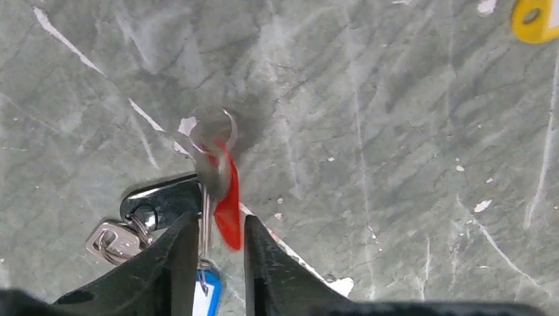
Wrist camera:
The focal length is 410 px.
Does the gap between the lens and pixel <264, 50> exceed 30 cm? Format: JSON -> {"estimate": false}
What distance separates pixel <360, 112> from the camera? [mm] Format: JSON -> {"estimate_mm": 162}
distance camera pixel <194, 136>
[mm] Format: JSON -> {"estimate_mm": 156}
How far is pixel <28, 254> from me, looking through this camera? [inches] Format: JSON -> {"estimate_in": 6.9}
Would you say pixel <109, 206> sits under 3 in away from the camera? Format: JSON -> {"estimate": false}
